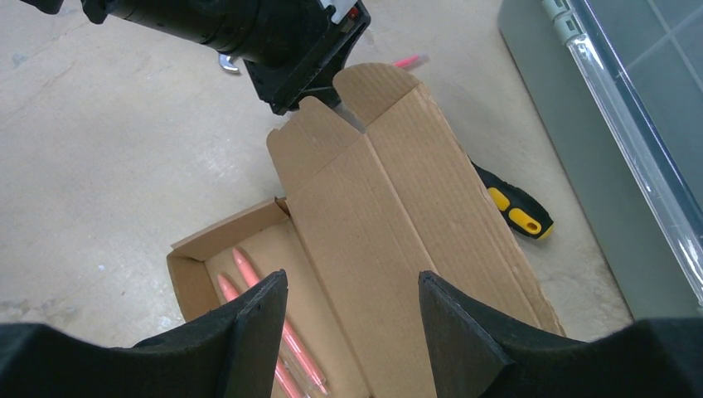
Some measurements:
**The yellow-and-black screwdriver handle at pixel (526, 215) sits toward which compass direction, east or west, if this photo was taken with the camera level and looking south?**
west

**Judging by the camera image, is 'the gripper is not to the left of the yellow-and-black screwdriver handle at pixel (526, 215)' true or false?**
false

